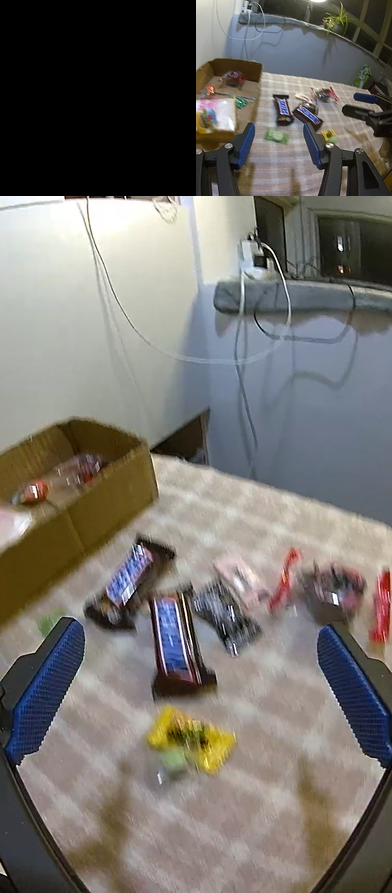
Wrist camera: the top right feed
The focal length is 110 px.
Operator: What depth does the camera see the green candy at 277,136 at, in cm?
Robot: 20.1 cm
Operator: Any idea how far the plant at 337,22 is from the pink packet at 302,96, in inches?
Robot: 26.6 in
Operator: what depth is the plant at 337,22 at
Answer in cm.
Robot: 54.6 cm
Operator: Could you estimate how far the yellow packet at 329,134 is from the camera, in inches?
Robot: 8.5 in
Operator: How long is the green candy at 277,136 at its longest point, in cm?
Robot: 4.8 cm
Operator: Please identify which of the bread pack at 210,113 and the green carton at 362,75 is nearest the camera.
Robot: the bread pack
